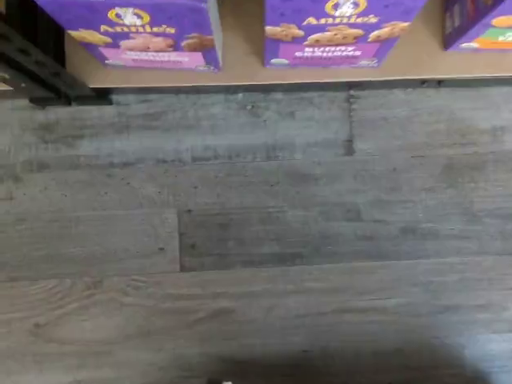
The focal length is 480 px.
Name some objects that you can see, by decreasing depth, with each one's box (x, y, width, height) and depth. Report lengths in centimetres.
shelf: [66, 0, 446, 88], 58.6 cm
purple snack box: [444, 0, 68, 51], 51.5 cm
purple snack box: [265, 0, 162, 67], 46.8 cm
purple snack box: [37, 0, 185, 71], 45.1 cm

